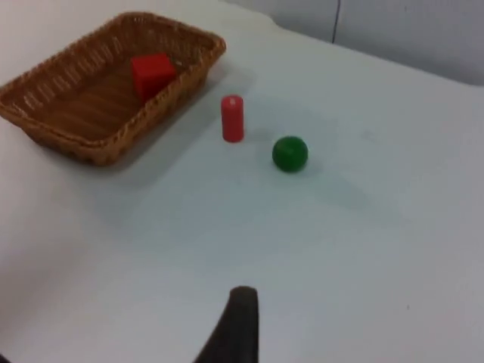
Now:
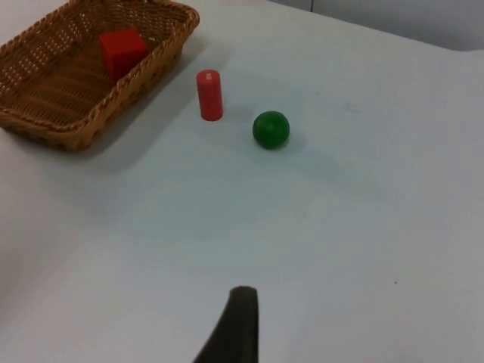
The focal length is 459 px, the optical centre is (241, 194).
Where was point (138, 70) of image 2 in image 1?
[165, 93]
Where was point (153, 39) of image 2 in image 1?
[180, 64]
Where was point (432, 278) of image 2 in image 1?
[443, 306]
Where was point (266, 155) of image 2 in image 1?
[284, 178]
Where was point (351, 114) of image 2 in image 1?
[368, 142]
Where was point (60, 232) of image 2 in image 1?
[84, 242]
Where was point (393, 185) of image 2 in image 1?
[408, 213]
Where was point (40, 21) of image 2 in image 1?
[75, 42]
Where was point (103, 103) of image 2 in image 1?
[132, 122]
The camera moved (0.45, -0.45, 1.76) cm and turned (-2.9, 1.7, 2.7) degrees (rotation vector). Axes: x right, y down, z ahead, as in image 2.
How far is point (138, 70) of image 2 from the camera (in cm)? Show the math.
Match in image 1: (165, 93)
Lens distortion: small
Without the rotation = (165, 93) rotated by (2.9, -1.7, -2.7) degrees = (145, 72)
Disparity in x = 145 − 138 = 7 px, too small to triangulate
Estimated depth ≈ 57.7 cm
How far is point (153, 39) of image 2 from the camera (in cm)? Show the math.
Match in image 1: (180, 64)
Lens distortion: small
Without the rotation = (180, 64) rotated by (2.9, -1.7, -2.7) degrees = (158, 41)
Disparity in x = 158 − 153 = 5 px, too small to triangulate
Estimated depth ≈ 71.1 cm
